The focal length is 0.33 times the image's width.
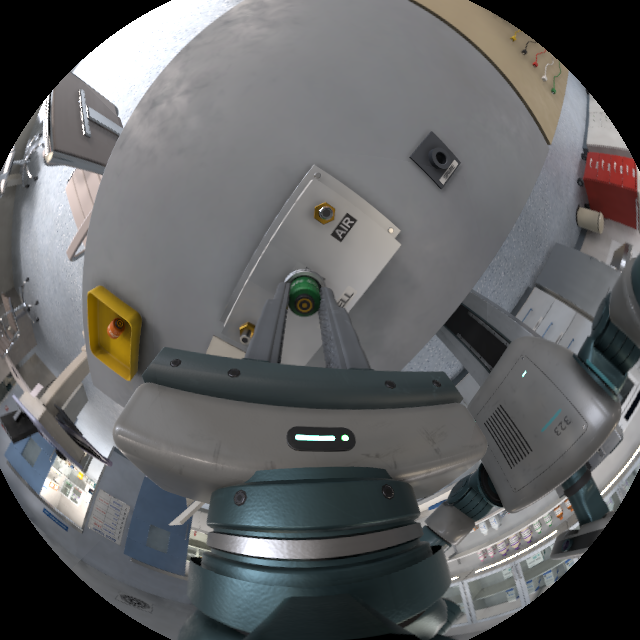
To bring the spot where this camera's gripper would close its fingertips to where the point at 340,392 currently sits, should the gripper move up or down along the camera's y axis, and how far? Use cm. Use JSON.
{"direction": "down", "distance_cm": 4.8}

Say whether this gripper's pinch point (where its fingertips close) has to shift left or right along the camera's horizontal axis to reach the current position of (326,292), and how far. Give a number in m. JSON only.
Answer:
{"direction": "right", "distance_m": 0.021}

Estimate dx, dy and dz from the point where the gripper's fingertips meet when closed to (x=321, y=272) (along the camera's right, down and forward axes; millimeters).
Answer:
(17, -25, 8)

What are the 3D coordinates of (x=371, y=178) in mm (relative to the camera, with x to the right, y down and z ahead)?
(65, -178, 221)

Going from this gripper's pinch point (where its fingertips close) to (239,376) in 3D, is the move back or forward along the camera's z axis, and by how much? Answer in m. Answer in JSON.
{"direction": "back", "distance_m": 0.138}

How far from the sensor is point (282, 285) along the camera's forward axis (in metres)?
0.187

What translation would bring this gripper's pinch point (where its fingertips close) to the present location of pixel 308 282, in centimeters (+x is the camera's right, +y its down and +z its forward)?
(0.5, -1.2, -1.1)

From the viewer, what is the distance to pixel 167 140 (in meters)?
0.161

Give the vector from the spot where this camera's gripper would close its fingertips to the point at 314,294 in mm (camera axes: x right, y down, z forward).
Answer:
(10, 1, -19)

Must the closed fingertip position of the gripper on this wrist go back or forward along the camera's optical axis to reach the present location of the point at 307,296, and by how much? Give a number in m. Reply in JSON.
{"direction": "back", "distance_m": 0.024}

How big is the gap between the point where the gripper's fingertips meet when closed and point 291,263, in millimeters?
36

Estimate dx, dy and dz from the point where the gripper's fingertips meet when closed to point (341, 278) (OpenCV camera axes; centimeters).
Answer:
(3.8, -2.0, 1.2)

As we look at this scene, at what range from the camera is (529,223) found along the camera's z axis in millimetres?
1003

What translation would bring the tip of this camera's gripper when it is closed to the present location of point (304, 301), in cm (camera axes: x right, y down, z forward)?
(0.2, 0.7, -2.2)

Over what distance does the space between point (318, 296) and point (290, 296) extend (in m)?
0.025

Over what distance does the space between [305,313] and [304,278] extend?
0.126 feet

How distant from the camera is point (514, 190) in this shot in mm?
216

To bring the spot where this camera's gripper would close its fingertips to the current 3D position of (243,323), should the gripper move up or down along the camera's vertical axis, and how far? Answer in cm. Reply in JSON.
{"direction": "down", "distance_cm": 2.7}

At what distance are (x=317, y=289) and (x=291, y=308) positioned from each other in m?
0.030

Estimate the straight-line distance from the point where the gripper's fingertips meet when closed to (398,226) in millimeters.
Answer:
164
